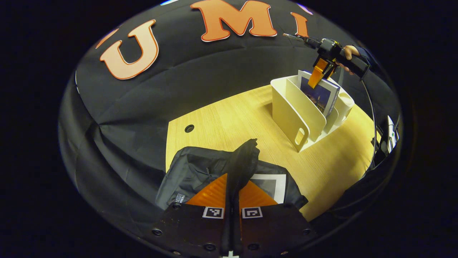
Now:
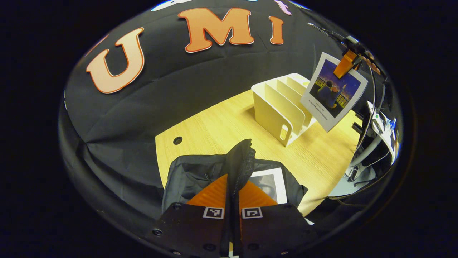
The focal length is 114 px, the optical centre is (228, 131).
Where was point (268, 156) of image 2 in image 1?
[277, 159]
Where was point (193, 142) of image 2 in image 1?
[204, 131]
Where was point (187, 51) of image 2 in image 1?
[203, 40]
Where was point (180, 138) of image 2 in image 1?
[192, 126]
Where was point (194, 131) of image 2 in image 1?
[207, 121]
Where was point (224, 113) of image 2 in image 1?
[240, 106]
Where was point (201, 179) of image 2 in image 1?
[202, 172]
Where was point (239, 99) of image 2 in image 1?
[258, 93]
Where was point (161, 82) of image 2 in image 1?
[176, 70]
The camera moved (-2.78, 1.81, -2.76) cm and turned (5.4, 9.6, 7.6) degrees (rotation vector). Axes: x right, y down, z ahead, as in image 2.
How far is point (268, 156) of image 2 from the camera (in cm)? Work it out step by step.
Match in image 1: (277, 159)
Lens distortion: too large to triangulate
Estimated depth: about 40.8 cm
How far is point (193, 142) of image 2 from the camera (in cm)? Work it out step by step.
Match in image 1: (204, 131)
Lens distortion: small
Without the rotation = (204, 131) rotated by (-5.4, -9.6, -7.6) degrees = (184, 147)
Shift in x = 184 - 193 = -9 px, too small to triangulate
Estimated depth: about 53.0 cm
